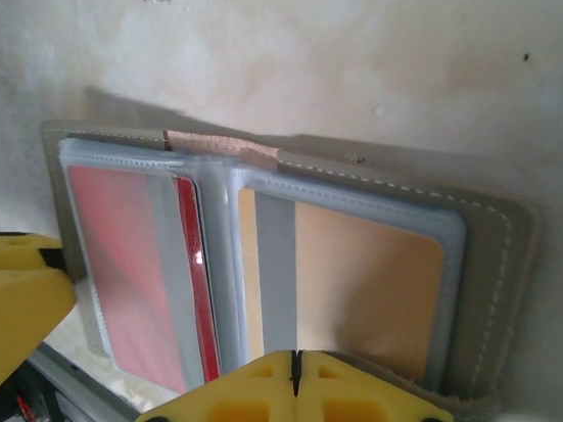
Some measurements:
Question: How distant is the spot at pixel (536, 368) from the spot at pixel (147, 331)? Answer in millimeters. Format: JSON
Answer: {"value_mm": 121}

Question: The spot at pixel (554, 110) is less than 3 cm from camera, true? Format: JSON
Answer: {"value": false}

